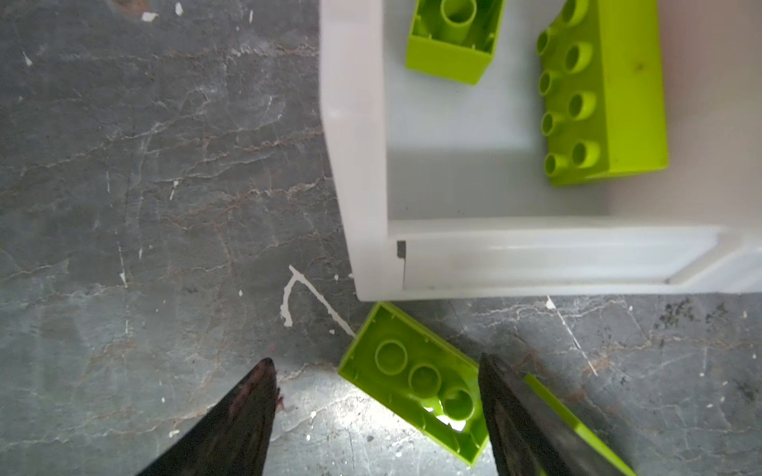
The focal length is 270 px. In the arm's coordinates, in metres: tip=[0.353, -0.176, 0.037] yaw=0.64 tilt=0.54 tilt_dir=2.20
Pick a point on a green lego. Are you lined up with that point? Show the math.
Green lego: pixel (599, 50)
Where the gripper would land: (378, 366)
Error right in the image ≈ 0.075 m
Error up in the image ≈ 0.104 m
Image right, in the arm's axes = (cos(yaw), sin(yaw)) = (cos(0.64), sin(0.64)) = (0.802, 0.597)
Image up, in the arm's axes = (-sin(yaw), cos(yaw)) = (-0.597, 0.802)
Move = error right × image right + error up × image up = 0.075 × (0.802, 0.597) + 0.104 × (-0.597, 0.802) = (-0.002, 0.128) m
New position = tip + move = (0.353, -0.176) + (-0.002, 0.128) = (0.351, -0.048) m
Length of the move = √((-0.002)² + 0.128²) = 0.128 m
Lined up (within 0.02 m)? 0.128 ≥ 0.02, so no
